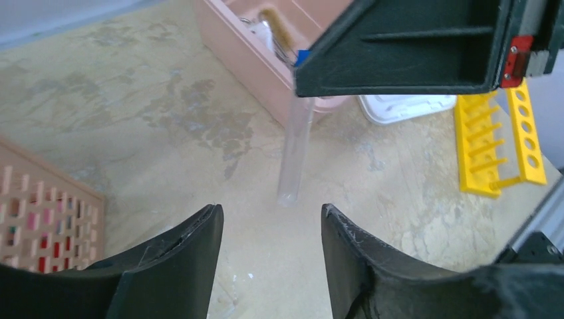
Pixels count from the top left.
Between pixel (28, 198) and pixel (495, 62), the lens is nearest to pixel (495, 62).
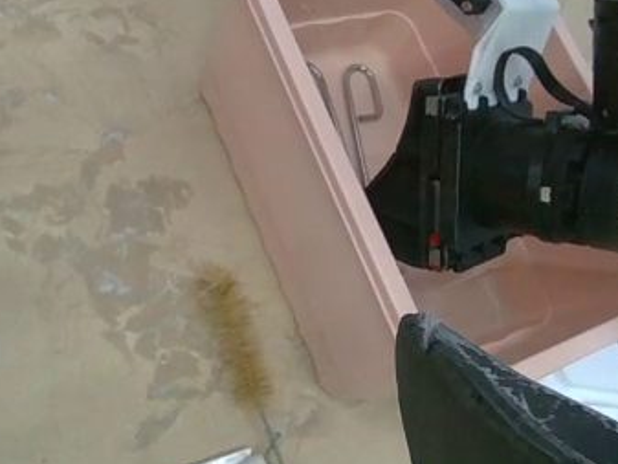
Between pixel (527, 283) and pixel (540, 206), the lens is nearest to pixel (540, 206).
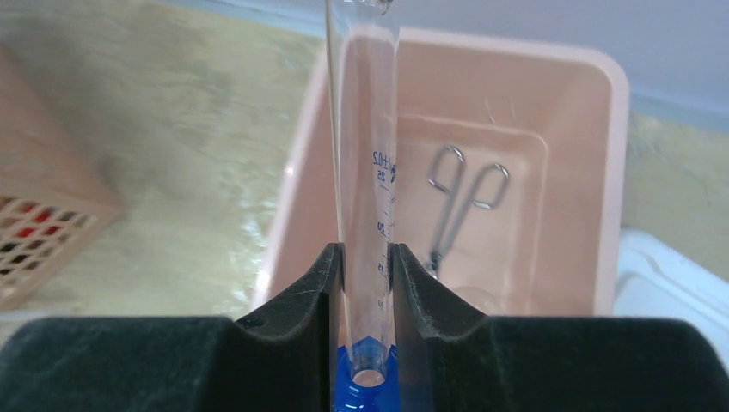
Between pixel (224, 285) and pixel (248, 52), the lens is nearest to pixel (224, 285).
